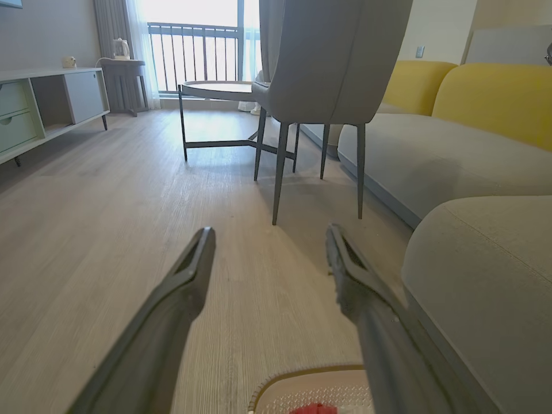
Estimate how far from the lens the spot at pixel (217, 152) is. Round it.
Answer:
Approximately 197 cm.
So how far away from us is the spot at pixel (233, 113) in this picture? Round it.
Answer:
327 cm or so.
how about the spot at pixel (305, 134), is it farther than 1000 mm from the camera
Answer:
yes
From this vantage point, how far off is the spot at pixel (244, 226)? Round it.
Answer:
About 114 cm.
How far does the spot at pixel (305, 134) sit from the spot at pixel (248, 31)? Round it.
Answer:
Roughly 187 cm.
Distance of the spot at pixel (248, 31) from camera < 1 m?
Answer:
no
